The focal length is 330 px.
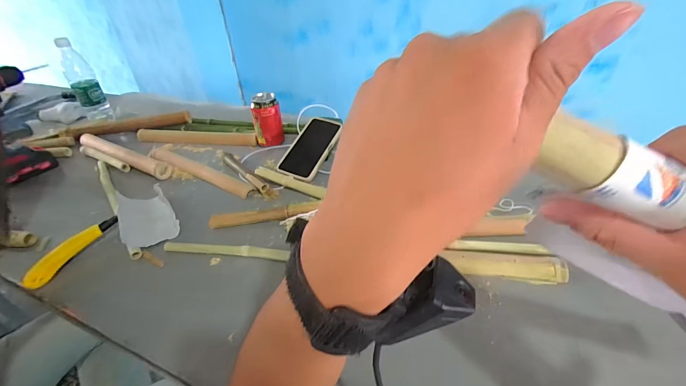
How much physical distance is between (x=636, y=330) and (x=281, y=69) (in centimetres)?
134.0

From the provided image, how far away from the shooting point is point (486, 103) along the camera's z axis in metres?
0.121

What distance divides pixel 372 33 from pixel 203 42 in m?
0.698

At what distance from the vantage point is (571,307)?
0.414 metres

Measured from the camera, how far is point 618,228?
0.175 meters

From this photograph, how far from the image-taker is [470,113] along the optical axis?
0.121m

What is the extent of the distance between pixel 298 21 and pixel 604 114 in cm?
107.8

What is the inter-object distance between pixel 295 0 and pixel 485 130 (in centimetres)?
130.6

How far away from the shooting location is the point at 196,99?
137.9 centimetres

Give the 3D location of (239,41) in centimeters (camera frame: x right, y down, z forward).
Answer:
(-44.3, -64.9, 140.7)

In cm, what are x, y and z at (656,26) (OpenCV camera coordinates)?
(81.9, -43.5, 85.8)

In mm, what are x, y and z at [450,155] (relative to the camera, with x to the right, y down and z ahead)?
(41, -14, 125)

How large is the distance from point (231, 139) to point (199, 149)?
7.6cm

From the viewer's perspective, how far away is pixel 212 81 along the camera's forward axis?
141.1cm

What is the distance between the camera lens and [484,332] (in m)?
0.390

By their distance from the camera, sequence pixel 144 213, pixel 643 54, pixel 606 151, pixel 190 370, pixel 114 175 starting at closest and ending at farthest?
pixel 606 151
pixel 190 370
pixel 144 213
pixel 114 175
pixel 643 54

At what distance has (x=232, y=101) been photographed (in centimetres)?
149.4

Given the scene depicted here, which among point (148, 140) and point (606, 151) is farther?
point (148, 140)

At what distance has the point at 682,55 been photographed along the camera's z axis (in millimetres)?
870

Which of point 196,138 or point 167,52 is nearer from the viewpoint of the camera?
point 196,138

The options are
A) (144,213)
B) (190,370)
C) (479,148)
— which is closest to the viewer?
(479,148)

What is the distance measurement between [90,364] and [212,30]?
121.2cm
